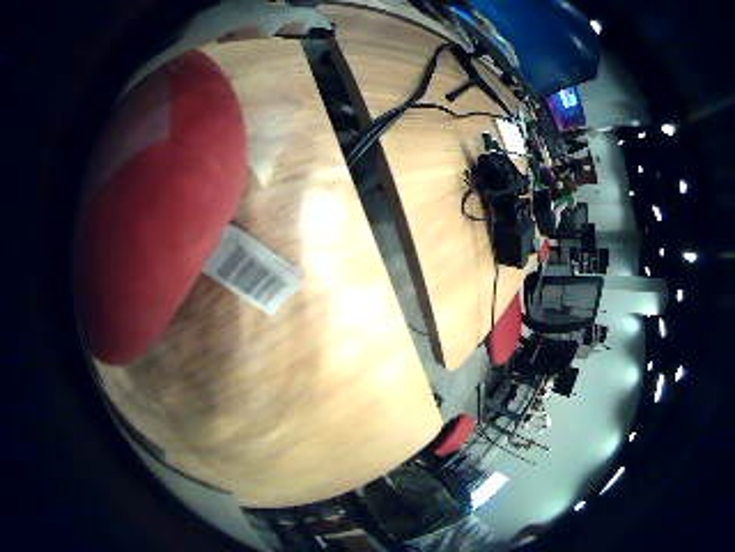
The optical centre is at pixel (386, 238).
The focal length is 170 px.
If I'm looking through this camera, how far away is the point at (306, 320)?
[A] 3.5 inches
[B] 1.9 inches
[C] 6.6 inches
A
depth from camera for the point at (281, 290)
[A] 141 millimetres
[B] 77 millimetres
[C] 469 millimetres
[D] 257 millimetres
B
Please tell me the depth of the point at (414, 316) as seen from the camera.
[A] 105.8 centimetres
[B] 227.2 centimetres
A
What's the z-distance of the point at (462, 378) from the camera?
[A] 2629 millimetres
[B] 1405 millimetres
B
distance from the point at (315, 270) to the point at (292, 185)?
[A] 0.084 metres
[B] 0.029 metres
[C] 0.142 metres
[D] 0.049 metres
D
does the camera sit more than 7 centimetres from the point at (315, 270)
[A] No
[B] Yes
B
